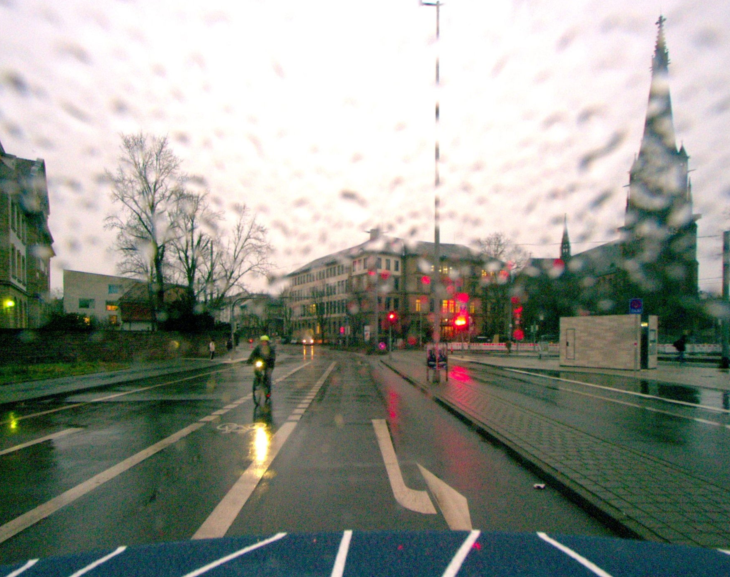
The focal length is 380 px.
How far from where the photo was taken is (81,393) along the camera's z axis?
38.4ft

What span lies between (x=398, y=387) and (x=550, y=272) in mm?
68799

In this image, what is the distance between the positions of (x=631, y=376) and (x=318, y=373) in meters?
15.4

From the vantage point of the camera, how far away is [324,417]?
25.8 feet

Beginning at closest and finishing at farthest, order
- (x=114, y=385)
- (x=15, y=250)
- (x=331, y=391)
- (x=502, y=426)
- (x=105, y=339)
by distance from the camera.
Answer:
(x=502, y=426), (x=331, y=391), (x=114, y=385), (x=105, y=339), (x=15, y=250)

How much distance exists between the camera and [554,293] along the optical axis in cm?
7218

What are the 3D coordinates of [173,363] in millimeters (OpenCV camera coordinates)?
(-13265, 5158, 25039)

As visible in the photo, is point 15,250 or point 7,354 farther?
point 15,250

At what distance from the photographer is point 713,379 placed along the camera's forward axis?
16589 millimetres

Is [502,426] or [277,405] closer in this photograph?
[502,426]

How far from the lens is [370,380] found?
14886 millimetres

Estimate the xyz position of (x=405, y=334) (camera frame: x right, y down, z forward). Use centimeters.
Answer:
(786, 918, 7382)

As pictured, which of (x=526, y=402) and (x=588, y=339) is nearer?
(x=526, y=402)

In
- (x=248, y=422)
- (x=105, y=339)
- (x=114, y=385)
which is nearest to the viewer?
(x=248, y=422)

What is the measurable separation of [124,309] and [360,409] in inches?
2523

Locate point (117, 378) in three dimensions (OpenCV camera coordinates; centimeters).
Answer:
(-1080, 391, 1565)

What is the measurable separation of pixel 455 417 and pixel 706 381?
1492 cm

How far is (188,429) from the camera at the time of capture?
6.87m

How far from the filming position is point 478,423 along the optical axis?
6609 mm

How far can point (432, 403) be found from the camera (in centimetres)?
904

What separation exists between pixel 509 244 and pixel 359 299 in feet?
93.6

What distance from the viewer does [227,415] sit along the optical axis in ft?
27.1

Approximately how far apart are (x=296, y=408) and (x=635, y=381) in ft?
46.0
